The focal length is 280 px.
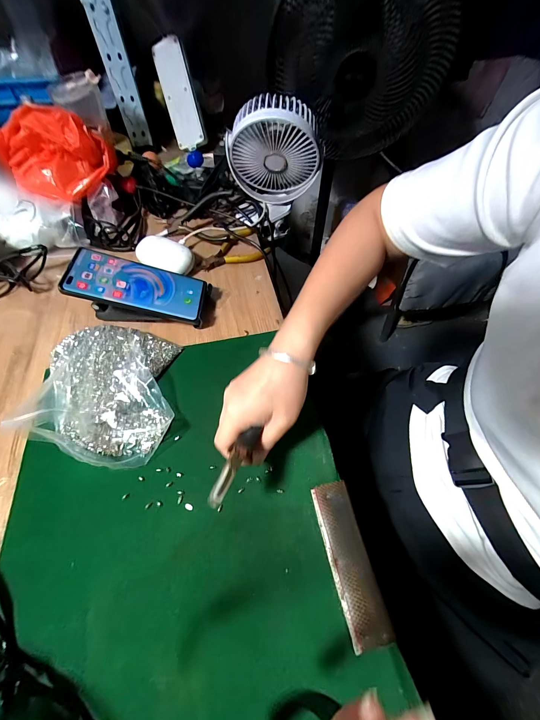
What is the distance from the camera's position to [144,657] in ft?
0.719

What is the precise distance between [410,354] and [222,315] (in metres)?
1.254

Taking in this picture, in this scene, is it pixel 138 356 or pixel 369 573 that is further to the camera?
pixel 138 356

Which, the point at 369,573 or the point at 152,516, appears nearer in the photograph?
the point at 369,573

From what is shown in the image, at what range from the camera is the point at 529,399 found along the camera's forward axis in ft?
0.590

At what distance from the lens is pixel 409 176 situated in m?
0.278

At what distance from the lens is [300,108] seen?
1.395ft

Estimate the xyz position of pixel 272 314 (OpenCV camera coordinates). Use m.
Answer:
(0.004, -0.064, 0.404)

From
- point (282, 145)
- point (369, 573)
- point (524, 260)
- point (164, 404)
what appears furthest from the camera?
point (282, 145)

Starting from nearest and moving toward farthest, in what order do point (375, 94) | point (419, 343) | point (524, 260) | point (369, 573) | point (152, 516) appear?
point (524, 260)
point (369, 573)
point (152, 516)
point (375, 94)
point (419, 343)

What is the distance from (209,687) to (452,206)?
1.365ft

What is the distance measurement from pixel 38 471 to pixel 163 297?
0.233 m

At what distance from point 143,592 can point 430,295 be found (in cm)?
120.5

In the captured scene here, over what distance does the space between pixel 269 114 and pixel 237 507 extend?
0.500 metres

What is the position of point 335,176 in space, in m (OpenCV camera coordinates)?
(0.239, -0.675, 1.046)

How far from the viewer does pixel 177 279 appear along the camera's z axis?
0.394 m

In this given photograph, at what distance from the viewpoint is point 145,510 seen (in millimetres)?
272

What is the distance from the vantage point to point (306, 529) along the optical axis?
0.264 metres

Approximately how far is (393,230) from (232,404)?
0.723 feet

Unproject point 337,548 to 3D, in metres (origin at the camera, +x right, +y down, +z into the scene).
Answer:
(0.059, 0.166, 0.249)

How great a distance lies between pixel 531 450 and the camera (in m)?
0.180

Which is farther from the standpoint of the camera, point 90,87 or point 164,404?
point 90,87

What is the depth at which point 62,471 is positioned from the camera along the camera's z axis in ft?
0.948
